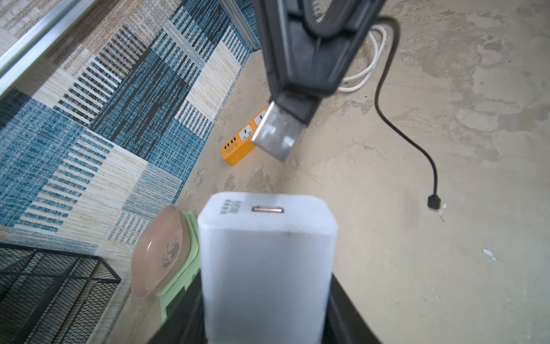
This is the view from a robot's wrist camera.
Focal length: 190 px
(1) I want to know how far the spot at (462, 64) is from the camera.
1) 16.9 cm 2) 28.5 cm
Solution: 2
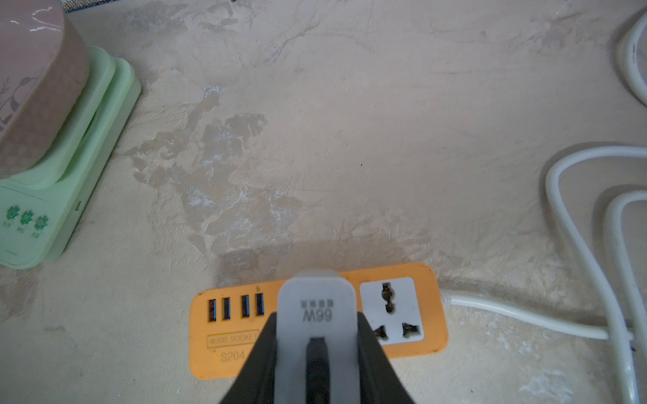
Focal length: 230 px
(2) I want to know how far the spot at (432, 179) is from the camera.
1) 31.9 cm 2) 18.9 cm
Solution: 2
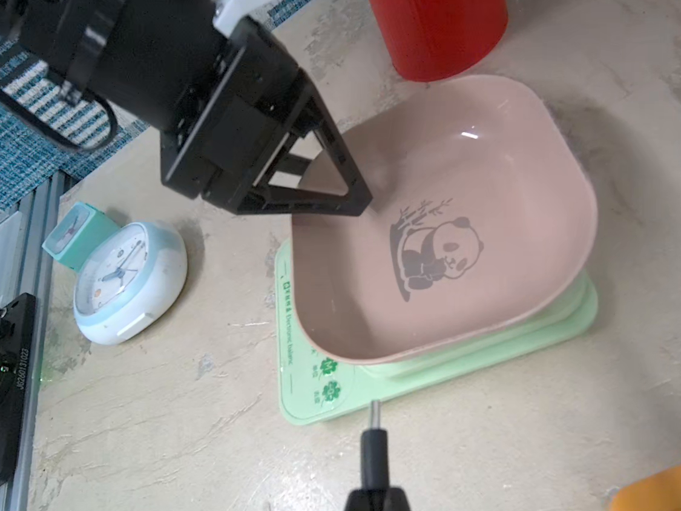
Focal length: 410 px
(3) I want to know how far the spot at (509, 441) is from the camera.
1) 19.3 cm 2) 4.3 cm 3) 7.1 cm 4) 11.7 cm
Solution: 1
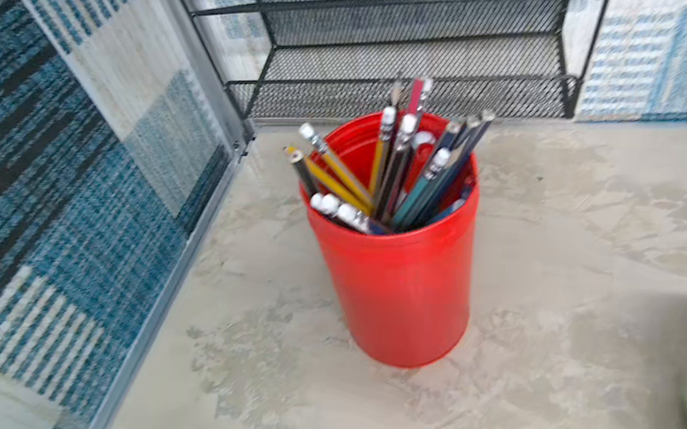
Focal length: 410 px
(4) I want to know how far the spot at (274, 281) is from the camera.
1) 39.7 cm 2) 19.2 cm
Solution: 1
